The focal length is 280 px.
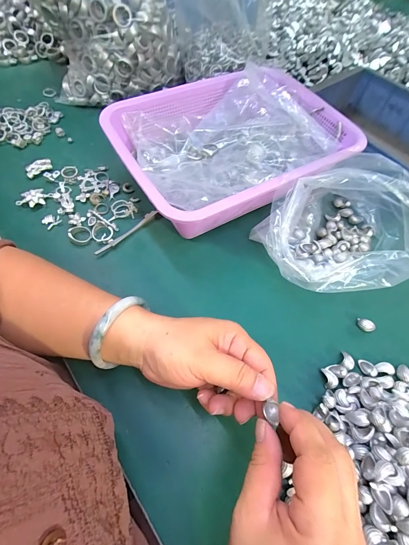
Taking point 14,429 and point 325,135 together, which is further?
point 325,135

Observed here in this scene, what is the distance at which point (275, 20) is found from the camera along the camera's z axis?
0.67m

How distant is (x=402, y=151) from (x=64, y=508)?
64.1 centimetres

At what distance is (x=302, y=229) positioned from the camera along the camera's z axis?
0.38m

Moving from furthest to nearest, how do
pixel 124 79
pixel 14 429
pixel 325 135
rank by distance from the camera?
pixel 124 79
pixel 325 135
pixel 14 429

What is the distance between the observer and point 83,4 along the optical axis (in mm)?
384

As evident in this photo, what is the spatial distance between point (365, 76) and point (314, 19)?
32.9 centimetres

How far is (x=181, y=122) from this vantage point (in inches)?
16.49

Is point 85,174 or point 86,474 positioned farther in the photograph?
point 85,174

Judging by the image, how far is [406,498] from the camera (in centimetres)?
22.2

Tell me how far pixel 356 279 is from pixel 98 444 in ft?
0.88

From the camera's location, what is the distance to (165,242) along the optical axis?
14.51 inches

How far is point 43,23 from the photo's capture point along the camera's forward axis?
53.8 centimetres

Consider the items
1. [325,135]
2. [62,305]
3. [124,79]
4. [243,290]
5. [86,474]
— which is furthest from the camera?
[124,79]

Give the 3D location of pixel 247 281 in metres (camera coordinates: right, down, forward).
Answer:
(0.052, 0.010, 0.346)

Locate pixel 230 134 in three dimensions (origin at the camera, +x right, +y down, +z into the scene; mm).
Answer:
(39, -202, 411)

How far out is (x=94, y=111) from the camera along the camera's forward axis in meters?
0.49

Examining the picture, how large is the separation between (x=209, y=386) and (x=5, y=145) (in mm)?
469

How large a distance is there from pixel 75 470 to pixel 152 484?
0.348ft

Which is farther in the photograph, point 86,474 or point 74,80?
point 74,80

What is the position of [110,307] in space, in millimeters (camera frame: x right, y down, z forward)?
(-79, 29, 235)

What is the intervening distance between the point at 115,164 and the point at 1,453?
1.243 feet

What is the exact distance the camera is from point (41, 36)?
1.783ft
